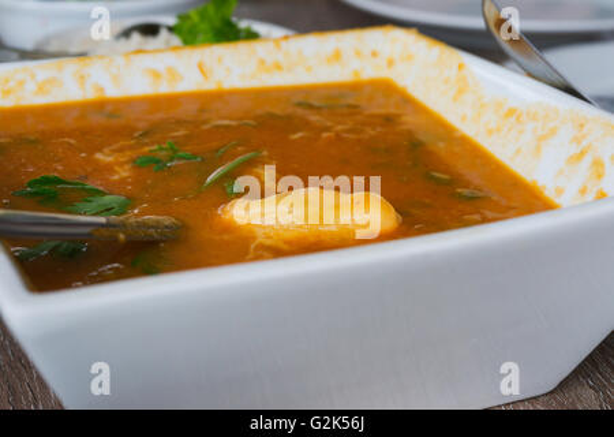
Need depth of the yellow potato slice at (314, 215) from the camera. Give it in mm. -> 353 mm or so.
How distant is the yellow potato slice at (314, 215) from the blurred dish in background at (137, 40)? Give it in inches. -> Just about 12.8 in.
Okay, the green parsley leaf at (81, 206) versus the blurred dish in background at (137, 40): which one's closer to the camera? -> Looks like the green parsley leaf.
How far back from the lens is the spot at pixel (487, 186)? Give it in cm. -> Estimated at 40.7 cm.
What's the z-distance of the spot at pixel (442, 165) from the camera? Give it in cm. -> The spot at pixel (442, 165) sits about 42.2 cm away.
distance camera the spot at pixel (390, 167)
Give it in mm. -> Its depth is about 417 mm.
